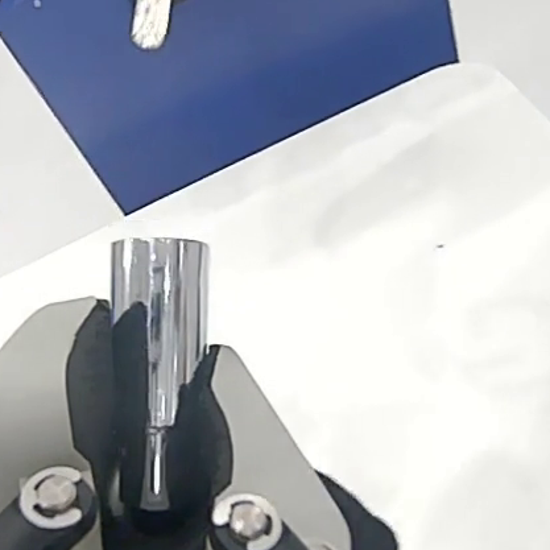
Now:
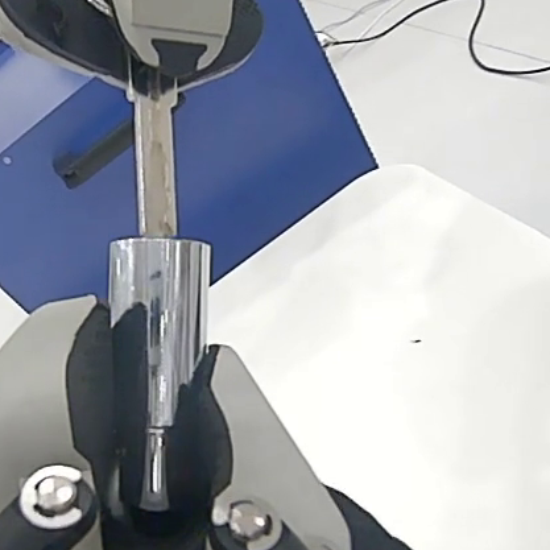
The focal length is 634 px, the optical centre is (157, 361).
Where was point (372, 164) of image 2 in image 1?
[453, 56]
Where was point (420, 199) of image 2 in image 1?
[485, 107]
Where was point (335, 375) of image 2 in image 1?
[355, 264]
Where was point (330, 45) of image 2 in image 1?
out of view
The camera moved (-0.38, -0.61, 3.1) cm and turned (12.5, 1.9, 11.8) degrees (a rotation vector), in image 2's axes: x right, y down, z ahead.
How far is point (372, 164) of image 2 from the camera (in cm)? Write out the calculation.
In image 1: (453, 56)
Lens distortion: too large to triangulate
Estimated depth ≈ 67.3 cm
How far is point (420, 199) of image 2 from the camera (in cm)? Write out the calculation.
In image 1: (485, 107)
Lens distortion: too large to triangulate
Estimated depth ≈ 54.5 cm
